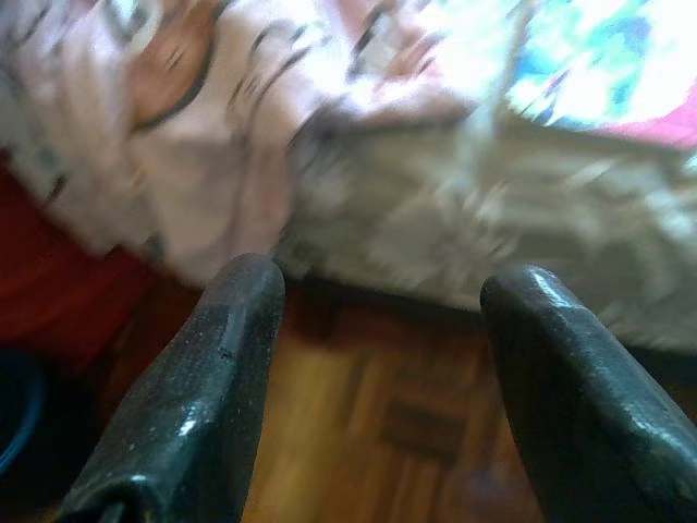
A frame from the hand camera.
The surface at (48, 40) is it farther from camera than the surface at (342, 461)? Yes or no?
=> no
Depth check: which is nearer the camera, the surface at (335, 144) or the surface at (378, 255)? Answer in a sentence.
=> Weighing the surface at (335, 144) against the surface at (378, 255) for camera distance, the nearer is the surface at (335, 144).
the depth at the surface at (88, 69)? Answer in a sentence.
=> The distance between the lens and the surface at (88, 69) is 465 millimeters.
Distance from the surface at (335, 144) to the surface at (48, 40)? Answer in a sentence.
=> The 3D distance between the surface at (48, 40) and the surface at (335, 144) comes to 338 millimeters.
